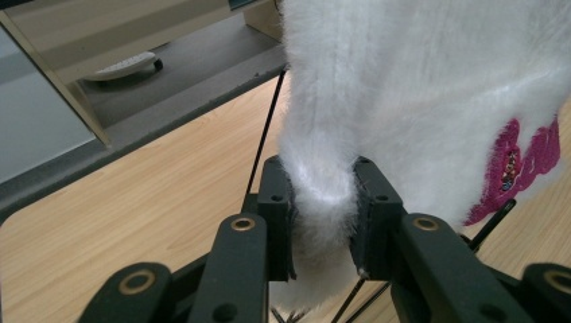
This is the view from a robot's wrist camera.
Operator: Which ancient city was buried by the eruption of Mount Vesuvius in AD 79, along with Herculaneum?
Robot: Pompeii was buried by the eruption.
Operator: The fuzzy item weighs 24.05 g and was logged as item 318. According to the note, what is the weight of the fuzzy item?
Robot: 24.05 g
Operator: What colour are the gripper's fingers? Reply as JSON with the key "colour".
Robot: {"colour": "black"}
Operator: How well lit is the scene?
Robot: The scene is fairly evenly lit, with the main items clearly visible.
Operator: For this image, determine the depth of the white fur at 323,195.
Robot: 8.8 centimeters
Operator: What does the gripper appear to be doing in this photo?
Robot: It appears to be gripping and holding up a soft, fuzzy item.
